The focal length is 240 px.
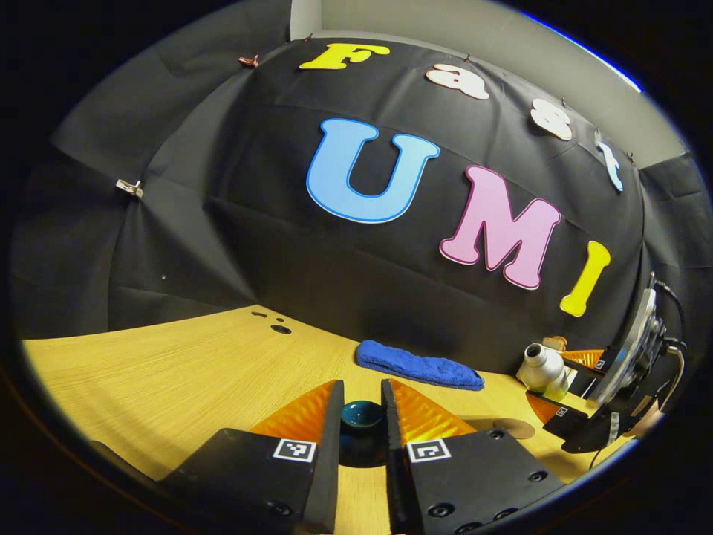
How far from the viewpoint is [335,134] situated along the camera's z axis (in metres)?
0.593

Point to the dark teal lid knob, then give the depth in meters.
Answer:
[362,413], 0.106 meters

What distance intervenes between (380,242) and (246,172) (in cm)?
47.0

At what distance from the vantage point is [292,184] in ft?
2.030

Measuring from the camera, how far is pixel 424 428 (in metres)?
0.076

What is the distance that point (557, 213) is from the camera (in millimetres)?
583

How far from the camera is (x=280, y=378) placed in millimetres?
316

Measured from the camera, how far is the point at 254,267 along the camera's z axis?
26.58 inches

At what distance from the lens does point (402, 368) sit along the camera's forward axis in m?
0.489

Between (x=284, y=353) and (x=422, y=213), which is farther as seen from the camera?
(x=422, y=213)

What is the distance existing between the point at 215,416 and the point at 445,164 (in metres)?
0.788

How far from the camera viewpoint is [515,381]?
23.21 inches

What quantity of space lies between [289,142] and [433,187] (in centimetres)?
44.7

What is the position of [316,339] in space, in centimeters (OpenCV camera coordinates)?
(-10.7, 21.2, 59.3)

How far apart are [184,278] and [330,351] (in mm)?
498

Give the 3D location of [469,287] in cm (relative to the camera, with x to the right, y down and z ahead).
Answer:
(31.9, 6.3, 63.0)

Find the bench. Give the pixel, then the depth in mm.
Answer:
(186,372), 215 mm

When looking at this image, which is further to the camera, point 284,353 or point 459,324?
point 459,324

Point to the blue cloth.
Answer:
[420,364]
